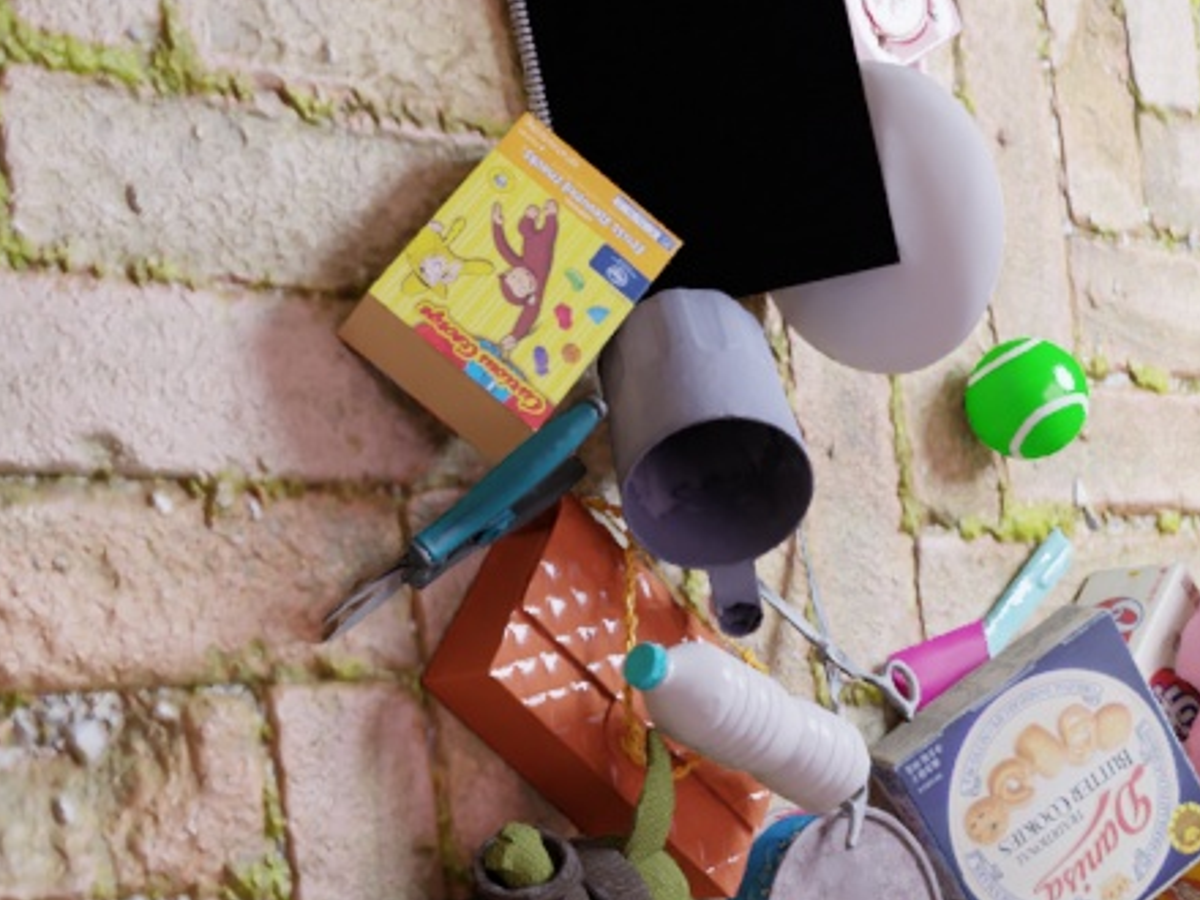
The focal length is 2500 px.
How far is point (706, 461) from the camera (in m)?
1.070
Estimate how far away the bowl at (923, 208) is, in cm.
117.4
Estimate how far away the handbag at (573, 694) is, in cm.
110.6
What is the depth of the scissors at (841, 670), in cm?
119.8
